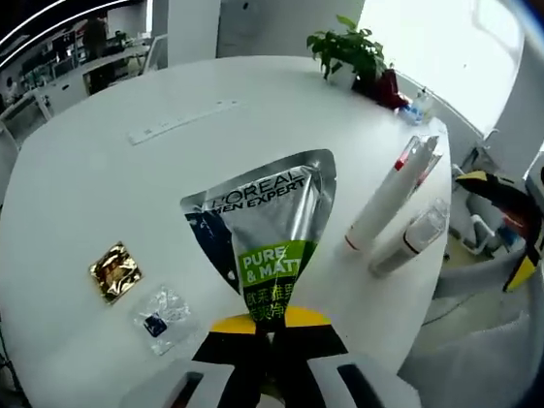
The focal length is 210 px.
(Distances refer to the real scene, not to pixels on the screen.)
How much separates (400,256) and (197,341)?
236 millimetres

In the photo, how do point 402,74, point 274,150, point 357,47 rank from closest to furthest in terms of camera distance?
point 274,150 → point 357,47 → point 402,74

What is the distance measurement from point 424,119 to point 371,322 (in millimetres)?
1204

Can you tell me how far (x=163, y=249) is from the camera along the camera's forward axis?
0.219 meters

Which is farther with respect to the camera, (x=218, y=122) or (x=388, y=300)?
(x=218, y=122)

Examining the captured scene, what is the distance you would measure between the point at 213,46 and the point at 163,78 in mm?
2304

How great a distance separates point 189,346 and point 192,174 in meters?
0.242

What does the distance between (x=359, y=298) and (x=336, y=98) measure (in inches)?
26.86

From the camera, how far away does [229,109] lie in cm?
45.9

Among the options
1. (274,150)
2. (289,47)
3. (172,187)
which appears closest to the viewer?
(172,187)

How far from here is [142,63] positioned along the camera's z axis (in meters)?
2.140

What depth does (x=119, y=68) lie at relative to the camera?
186.4 cm

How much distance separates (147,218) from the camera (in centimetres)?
24.1

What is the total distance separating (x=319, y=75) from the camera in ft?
2.890

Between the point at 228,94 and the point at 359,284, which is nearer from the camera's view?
the point at 359,284

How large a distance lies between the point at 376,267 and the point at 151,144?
429 millimetres

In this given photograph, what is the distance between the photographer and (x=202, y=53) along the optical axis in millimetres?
2106

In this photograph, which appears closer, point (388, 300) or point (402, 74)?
point (388, 300)

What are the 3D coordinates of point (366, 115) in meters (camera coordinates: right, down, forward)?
(0.325, -0.306, 0.608)

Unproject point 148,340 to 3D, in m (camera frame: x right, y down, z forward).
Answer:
(-0.128, 0.142, 0.149)

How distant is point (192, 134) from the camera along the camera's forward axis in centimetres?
37.2

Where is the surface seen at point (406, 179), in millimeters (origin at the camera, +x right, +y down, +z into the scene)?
(113, -21, 144)

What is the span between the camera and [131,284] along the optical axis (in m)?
0.182
